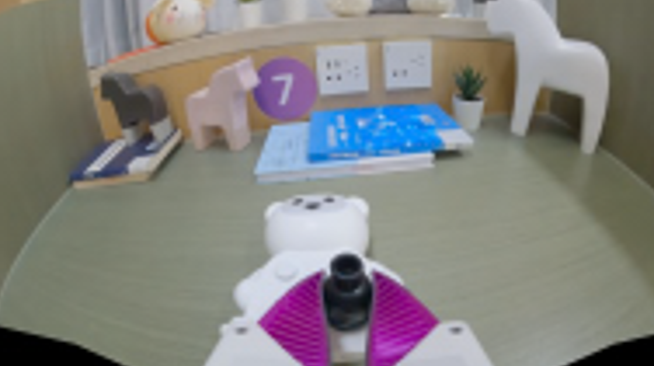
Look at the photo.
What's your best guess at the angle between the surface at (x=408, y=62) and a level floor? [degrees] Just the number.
90
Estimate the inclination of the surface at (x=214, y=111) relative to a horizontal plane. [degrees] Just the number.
89
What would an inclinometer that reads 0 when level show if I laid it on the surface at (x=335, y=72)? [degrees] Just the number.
89
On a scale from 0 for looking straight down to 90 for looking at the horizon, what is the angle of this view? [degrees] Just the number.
58
